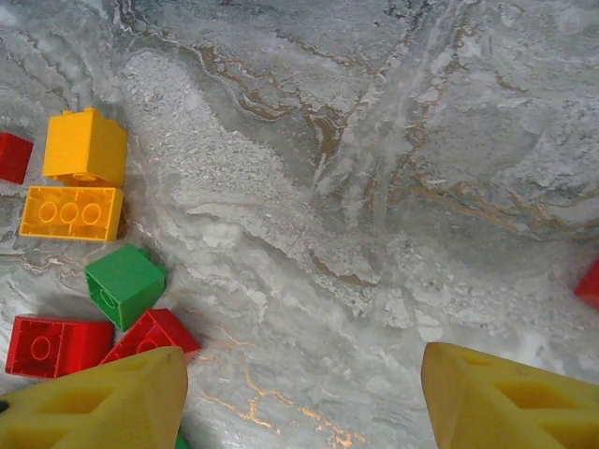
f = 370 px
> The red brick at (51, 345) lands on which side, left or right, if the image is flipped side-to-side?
Right.
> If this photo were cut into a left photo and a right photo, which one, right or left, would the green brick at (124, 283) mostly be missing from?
Right.
